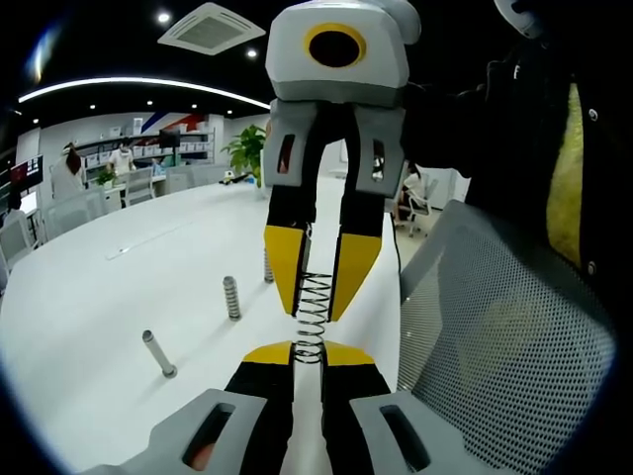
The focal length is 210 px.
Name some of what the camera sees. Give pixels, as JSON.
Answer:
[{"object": "grey mesh chair", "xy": [495, 328]}, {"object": "small steel spring", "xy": [312, 317]}]

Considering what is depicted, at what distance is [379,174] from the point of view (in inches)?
4.14

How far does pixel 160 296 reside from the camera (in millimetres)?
248

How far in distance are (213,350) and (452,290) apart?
0.943 ft

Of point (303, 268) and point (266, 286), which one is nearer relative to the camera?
point (303, 268)

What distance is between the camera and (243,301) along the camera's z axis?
26.8 centimetres

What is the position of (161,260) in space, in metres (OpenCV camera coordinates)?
(-0.303, 0.031, 0.341)

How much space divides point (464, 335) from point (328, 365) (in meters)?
0.165

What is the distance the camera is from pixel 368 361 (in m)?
0.078

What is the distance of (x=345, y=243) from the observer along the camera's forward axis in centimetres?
10.1

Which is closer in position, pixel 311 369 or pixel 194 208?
pixel 311 369

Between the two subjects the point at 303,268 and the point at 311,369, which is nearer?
the point at 303,268

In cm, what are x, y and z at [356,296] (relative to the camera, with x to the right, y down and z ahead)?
(6.5, 7.5, 29.7)

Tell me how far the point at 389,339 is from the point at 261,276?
0.214 meters

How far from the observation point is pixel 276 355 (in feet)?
0.275

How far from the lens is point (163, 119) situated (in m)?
3.818

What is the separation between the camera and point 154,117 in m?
3.551

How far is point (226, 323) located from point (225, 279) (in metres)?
0.058
